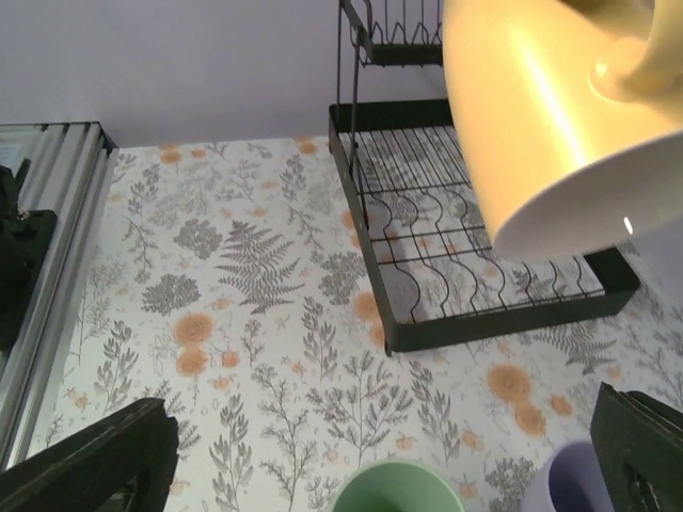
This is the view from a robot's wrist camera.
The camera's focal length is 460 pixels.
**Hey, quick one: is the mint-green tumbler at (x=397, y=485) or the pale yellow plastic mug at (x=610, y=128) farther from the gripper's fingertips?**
the mint-green tumbler

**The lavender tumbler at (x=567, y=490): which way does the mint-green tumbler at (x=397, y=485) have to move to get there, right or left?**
right

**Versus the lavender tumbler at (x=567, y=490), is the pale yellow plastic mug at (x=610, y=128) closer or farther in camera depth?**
closer

